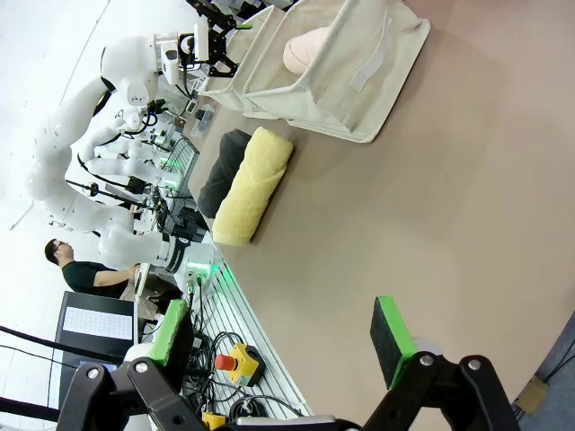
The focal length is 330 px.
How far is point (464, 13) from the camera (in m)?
0.33
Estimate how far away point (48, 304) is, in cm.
334.8
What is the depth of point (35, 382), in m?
2.69
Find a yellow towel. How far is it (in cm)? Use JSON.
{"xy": [262, 168], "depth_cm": 55.4}
